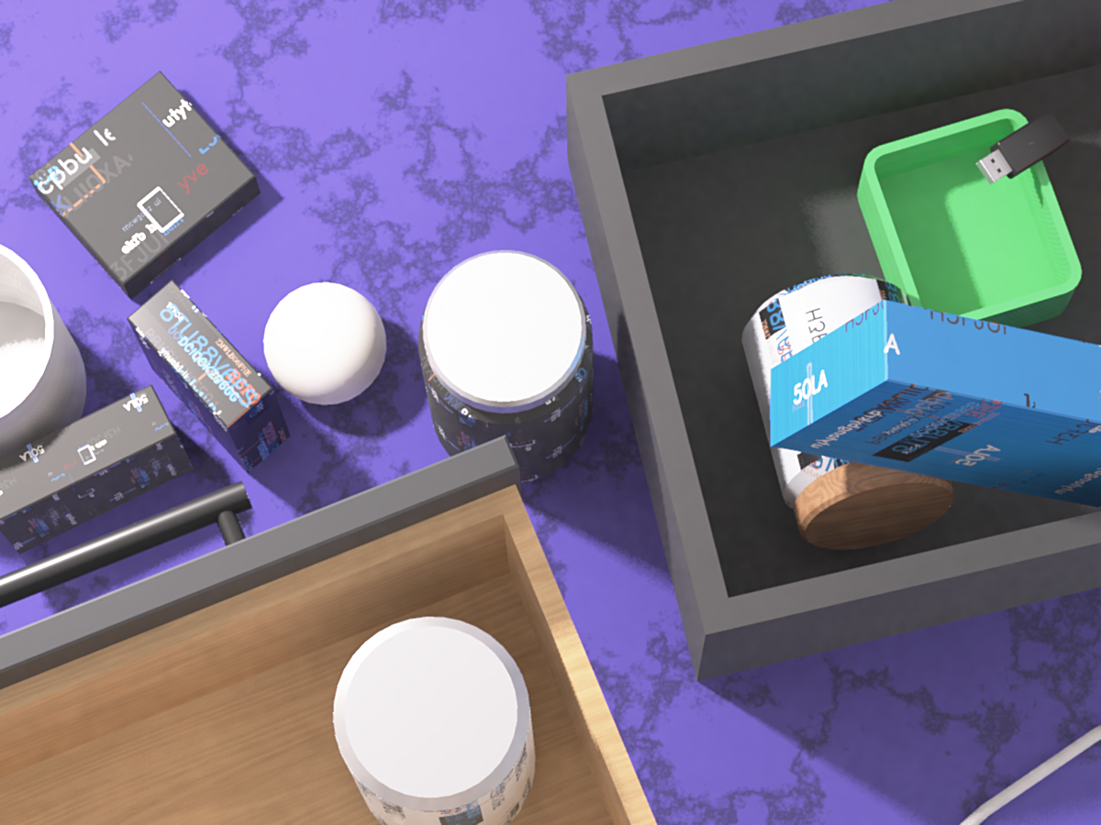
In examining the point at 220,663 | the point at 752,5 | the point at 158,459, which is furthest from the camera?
the point at 752,5

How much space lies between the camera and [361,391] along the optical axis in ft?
5.04

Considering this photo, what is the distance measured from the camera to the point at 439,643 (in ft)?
3.65

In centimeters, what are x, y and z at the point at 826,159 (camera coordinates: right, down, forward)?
(13.2, -12.1, 158.4)

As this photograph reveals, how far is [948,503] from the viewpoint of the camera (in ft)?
4.87

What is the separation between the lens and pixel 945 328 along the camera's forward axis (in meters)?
1.37

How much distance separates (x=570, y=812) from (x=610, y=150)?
0.36 m

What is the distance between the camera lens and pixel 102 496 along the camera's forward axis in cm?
152.1

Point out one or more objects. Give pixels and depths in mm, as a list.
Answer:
- plug (1023, 148): 1527 mm
- jar (508, 359): 1418 mm

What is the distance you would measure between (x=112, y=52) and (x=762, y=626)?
1.455 ft

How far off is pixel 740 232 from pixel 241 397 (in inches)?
10.39

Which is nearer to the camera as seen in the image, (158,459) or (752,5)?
(158,459)

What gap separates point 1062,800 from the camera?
1510 millimetres

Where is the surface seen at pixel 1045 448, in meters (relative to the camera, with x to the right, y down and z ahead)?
(0.213, 0.016, 1.421)

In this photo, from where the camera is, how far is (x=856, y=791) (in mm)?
1512

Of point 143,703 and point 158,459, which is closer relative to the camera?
point 143,703

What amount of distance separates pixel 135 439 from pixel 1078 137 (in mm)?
473

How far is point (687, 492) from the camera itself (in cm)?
142.5
